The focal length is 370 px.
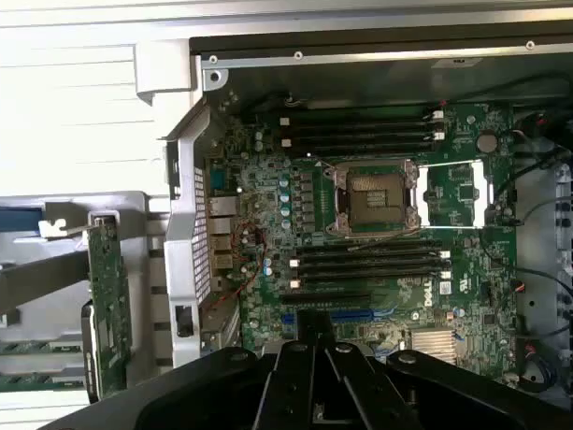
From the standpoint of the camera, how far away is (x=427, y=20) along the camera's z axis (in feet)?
1.245

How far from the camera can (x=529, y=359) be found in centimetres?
37.2

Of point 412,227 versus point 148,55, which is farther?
point 412,227

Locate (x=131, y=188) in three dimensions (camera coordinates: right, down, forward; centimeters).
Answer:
(-16.5, -2.8, 38.9)

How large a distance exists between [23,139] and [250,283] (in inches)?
11.24

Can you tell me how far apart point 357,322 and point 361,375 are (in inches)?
11.51

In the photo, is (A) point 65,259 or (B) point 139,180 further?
(B) point 139,180

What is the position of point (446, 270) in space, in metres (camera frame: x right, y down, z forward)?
(0.160, 0.056, 0.366)

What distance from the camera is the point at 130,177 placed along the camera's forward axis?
0.389 m

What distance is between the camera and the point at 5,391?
36.3cm

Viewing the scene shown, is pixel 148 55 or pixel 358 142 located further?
pixel 358 142

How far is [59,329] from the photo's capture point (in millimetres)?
382

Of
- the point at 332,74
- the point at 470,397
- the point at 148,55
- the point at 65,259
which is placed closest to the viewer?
the point at 470,397

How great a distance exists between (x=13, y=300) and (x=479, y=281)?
0.411 m

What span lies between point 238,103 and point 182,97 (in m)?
0.100

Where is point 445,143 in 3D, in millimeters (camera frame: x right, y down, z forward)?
(158, -71, 366)

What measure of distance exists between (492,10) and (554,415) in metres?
0.425

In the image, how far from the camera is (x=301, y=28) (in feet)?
1.249

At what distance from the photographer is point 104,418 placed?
0.246 ft

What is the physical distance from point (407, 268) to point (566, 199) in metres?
0.177

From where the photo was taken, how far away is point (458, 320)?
0.371 meters

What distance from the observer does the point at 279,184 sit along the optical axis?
36.7 cm

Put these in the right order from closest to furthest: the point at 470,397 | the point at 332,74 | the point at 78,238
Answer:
the point at 470,397
the point at 332,74
the point at 78,238
